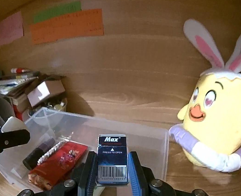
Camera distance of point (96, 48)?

31 centimeters

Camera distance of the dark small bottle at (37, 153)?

22 centimeters

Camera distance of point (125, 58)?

31 centimeters

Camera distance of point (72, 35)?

30 centimeters

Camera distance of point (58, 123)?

28 centimeters

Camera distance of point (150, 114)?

35 centimeters

